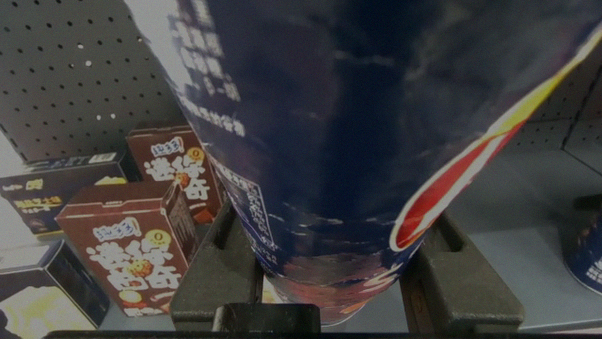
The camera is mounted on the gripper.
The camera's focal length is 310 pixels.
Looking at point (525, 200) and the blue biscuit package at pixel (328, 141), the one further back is point (525, 200).
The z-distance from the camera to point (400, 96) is 0.034 m.
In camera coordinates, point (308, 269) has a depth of 0.072 m.
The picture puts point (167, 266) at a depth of 0.282 m.
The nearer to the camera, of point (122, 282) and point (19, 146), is point (122, 282).
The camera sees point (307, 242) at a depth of 0.060 m.
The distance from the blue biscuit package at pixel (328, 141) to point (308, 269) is 0.042 m.
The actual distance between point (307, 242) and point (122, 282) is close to 0.303 m.
